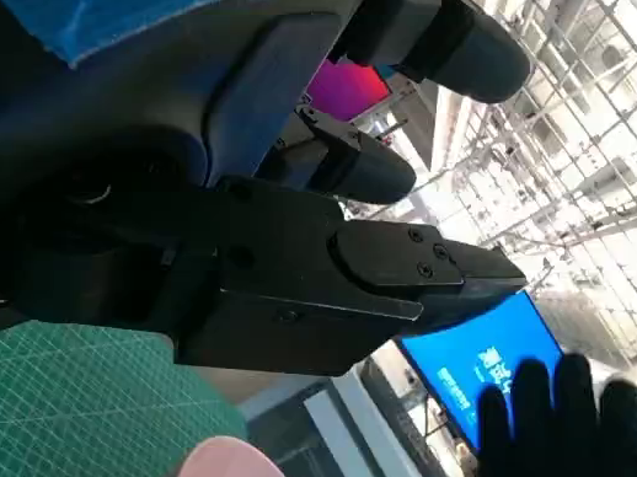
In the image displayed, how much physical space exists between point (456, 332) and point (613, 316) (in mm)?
4431

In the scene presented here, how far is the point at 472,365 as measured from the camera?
114.5cm

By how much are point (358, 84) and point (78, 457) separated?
4.348ft

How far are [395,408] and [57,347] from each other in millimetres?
924

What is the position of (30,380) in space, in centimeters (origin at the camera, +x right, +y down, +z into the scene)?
(-19.8, 9.8, 34.2)

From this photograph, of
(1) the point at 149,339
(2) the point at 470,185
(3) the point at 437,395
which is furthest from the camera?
(2) the point at 470,185

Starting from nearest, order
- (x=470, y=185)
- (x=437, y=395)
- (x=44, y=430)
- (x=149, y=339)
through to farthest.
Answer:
(x=44, y=430) → (x=149, y=339) → (x=437, y=395) → (x=470, y=185)

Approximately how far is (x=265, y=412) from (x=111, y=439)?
94.5 centimetres

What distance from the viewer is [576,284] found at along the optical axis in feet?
15.635

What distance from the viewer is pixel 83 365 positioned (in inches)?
15.65

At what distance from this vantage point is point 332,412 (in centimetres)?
104.8

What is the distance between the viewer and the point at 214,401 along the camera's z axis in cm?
56.4

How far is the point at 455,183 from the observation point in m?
4.863

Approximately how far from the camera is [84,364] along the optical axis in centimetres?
40.0

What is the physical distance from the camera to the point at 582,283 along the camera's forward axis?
187.44 inches

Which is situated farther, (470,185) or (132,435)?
(470,185)

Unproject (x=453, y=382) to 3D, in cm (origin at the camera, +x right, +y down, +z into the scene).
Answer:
(32.5, 34.7, 114.3)

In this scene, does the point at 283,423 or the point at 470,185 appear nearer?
the point at 283,423

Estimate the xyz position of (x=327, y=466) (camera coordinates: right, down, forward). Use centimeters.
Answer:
(2.5, 58.3, 123.1)

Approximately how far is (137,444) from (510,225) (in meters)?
4.889

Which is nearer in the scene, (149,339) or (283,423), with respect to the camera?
(149,339)

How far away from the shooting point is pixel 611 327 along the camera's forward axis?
465.5cm

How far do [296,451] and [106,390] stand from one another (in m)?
0.955
